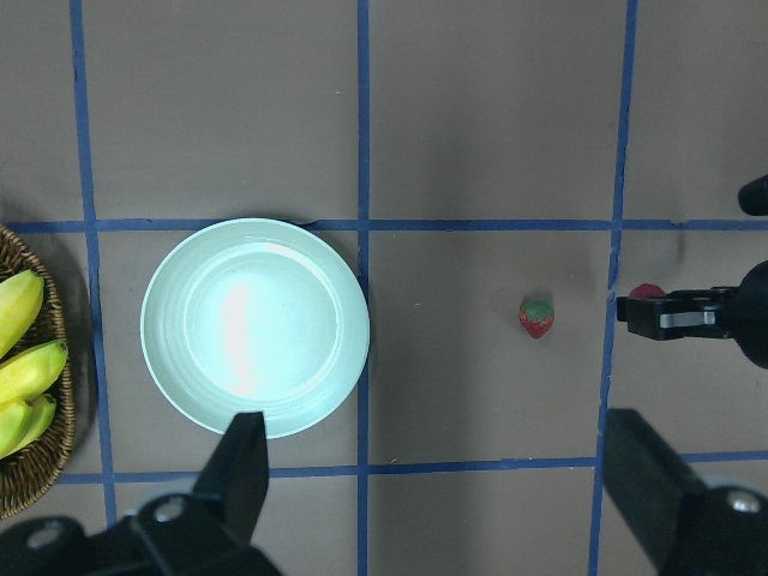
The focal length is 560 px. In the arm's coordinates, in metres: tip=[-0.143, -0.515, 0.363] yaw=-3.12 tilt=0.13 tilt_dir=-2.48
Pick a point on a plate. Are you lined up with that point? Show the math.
Plate: pixel (255, 311)
Going straight down, the gripper lands at: (374, 278)
Offset right in the picture ≈ -0.109 m
Offset up in the picture ≈ -0.026 m
Picture right, in the arm's axes = (cos(yaw), sin(yaw)) = (cos(-3.12), sin(-3.12)) = (-1.000, -0.022)
Picture up, in the arm's axes = (-sin(yaw), cos(yaw)) = (0.022, -1.000)
Move = offset right × picture right + offset up × picture up = -0.109 × (-1.000, -0.022) + (-0.026) × (0.022, -1.000) = (0.108, 0.028) m
New position = tip + move = (-0.143, -0.515) + (0.108, 0.028) = (-0.035, -0.487) m
Length of the move = √(0.108² + 0.028²) = 0.112 m
Lined up (within 0.02 m)? 0.112 ≥ 0.02, so no
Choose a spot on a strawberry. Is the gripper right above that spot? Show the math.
Strawberry: pixel (537, 312)
Going straight down, the gripper lands at: (374, 278)
Offset right in the picture ≈ 0.143 m
Offset up in the picture ≈ -0.032 m
Picture right, in the arm's axes = (cos(yaw), sin(yaw)) = (cos(-3.12), sin(-3.12)) = (-1.000, -0.022)
Picture up, in the arm's axes = (-sin(yaw), cos(yaw)) = (0.022, -1.000)
Move = offset right × picture right + offset up × picture up = 0.143 × (-1.000, -0.022) + (-0.032) × (0.022, -1.000) = (-0.144, 0.029) m
New position = tip + move = (-0.143, -0.515) + (-0.144, 0.029) = (-0.287, -0.486) m
Length of the move = √((-0.144)² + 0.029²) = 0.147 m
Lined up (within 0.02 m)? 0.147 ≥ 0.02, so no
